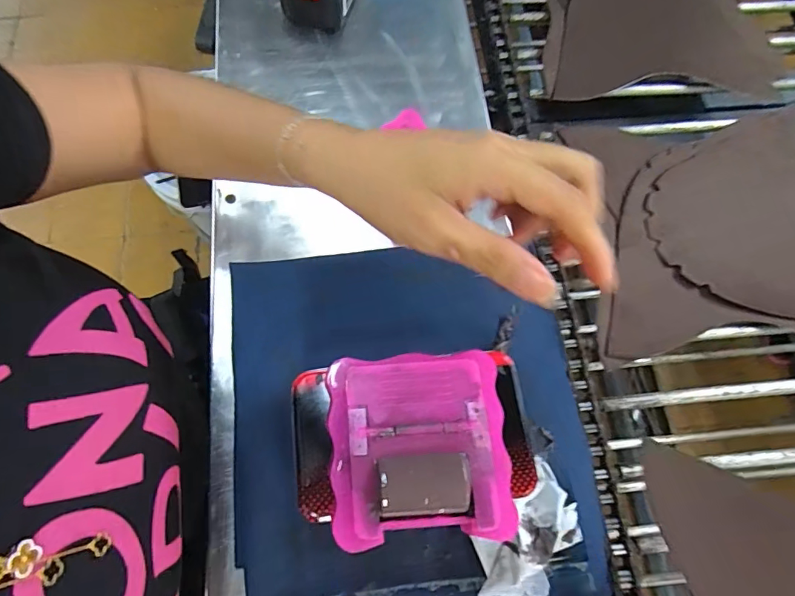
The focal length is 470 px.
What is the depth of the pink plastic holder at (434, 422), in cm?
28.7
